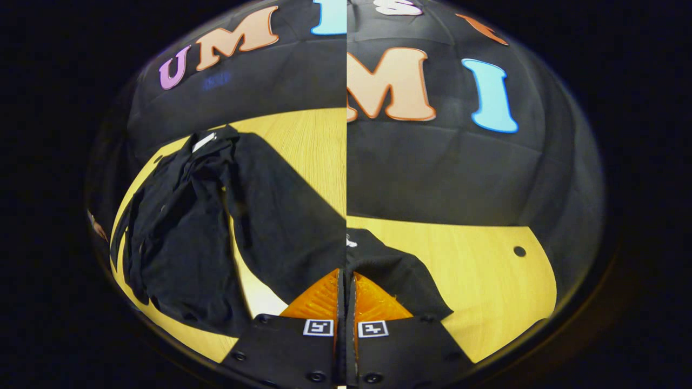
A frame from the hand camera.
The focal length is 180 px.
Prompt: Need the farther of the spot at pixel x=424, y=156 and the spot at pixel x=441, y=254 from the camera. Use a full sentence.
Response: Comparing the spot at pixel x=441, y=254 and the spot at pixel x=424, y=156, the more distant object is the spot at pixel x=424, y=156.

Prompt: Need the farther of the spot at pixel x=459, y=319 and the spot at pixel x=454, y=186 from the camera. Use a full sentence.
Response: Comparing the spot at pixel x=454, y=186 and the spot at pixel x=459, y=319, the more distant object is the spot at pixel x=454, y=186.

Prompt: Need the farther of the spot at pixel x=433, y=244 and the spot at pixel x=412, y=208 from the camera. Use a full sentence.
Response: Comparing the spot at pixel x=412, y=208 and the spot at pixel x=433, y=244, the more distant object is the spot at pixel x=412, y=208.

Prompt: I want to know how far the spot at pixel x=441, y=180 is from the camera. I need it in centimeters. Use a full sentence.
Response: The spot at pixel x=441, y=180 is at a depth of 47.9 cm.

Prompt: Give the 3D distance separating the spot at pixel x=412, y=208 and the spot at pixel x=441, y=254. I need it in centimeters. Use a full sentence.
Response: Going straight from the spot at pixel x=412, y=208 to the spot at pixel x=441, y=254 covers 22.8 cm.

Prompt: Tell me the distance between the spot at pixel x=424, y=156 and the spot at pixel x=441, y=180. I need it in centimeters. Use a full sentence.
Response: The straight-line distance between the spot at pixel x=424, y=156 and the spot at pixel x=441, y=180 is 9.8 cm.

